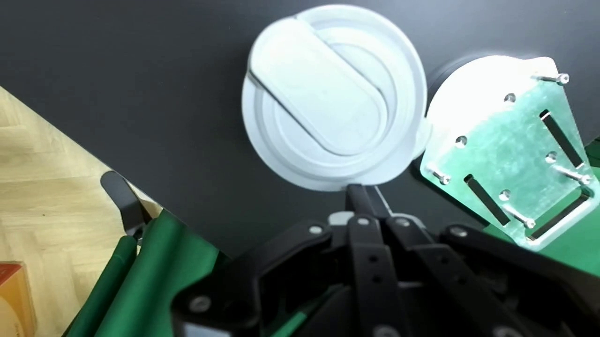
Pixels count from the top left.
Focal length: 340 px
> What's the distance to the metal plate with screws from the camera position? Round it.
42 cm
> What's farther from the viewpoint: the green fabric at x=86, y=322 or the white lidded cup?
the green fabric
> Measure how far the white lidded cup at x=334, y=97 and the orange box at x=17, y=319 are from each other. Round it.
155 cm
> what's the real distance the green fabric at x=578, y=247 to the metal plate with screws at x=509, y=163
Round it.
21 cm
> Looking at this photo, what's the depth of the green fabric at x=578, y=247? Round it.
50 cm
